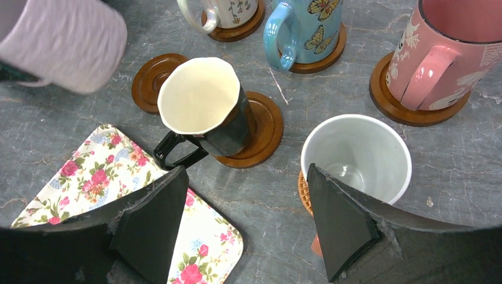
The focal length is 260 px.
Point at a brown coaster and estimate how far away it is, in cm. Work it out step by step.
Pixel: (151, 80)
Edge pixels: (139, 107), (169, 53)
Span in the image = sqrt((169 - 139)^2 + (107 - 53)^2) = 62 px
Real span: about 10.3 cm
Depth = focal length * real span / span in the image = 260 * 10.3 / 62 = 43.2 cm
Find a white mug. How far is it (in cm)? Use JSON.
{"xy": [355, 157], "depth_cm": 27.1}
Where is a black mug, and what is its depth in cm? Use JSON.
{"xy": [204, 112], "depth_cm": 23.8}
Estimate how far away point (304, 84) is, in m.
0.36
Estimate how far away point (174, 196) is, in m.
0.12
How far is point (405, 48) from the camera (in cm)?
25.1
